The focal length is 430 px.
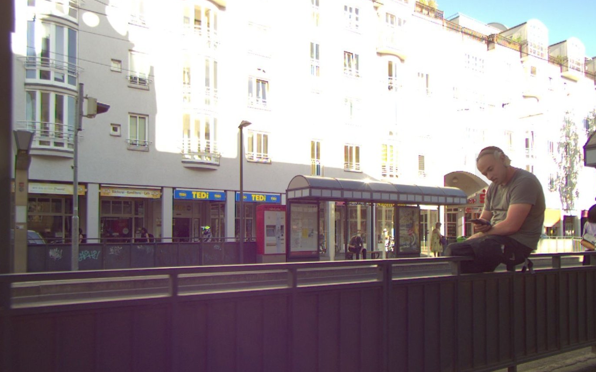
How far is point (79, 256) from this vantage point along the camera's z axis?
10.9 meters

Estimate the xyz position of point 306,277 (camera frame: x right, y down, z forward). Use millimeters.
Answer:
(219, 2553, 12368)

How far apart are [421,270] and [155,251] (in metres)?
8.98

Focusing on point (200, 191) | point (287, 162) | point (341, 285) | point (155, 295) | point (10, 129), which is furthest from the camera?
point (287, 162)

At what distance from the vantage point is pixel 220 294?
984cm

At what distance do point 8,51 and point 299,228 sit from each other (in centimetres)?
1335

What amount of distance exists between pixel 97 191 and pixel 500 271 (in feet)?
67.4

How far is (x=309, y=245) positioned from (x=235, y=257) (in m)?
2.85

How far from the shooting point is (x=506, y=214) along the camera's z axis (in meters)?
3.38

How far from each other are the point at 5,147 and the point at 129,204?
21.2m

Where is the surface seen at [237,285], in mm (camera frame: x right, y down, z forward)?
(-1583, 2499, 10990)

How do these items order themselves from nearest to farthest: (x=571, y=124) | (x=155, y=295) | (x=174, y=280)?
(x=155, y=295), (x=174, y=280), (x=571, y=124)

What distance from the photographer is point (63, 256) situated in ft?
34.6

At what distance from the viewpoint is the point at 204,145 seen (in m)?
20.4

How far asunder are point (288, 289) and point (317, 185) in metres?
4.23

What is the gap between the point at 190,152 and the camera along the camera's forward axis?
20327 mm

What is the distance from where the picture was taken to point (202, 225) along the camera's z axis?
77.8 feet

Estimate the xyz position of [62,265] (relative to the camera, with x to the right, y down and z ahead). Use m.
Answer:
(-6.13, 1.99, 10.61)

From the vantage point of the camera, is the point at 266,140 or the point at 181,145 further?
the point at 266,140

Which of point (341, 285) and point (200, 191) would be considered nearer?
point (341, 285)

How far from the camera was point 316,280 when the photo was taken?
12.2 metres

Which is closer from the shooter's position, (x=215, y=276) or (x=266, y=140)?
(x=215, y=276)

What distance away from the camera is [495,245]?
10.8 feet
